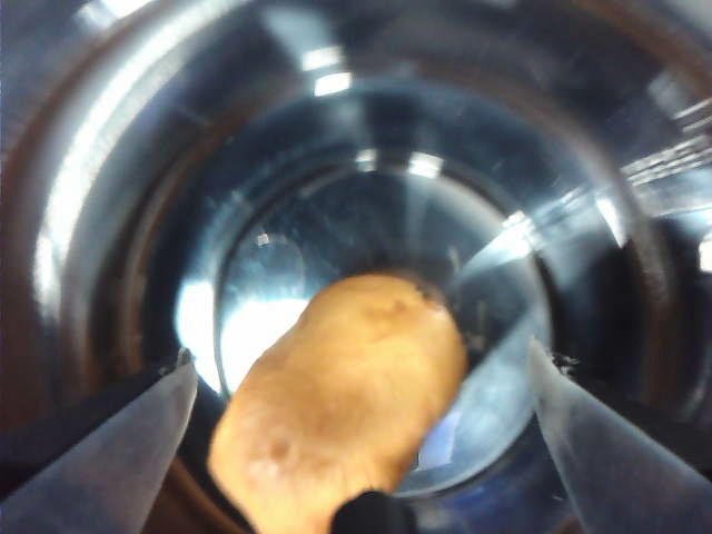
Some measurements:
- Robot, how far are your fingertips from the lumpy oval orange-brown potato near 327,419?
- 0.017 m
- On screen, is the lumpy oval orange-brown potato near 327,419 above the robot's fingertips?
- no
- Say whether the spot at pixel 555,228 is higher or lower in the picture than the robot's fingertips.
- higher
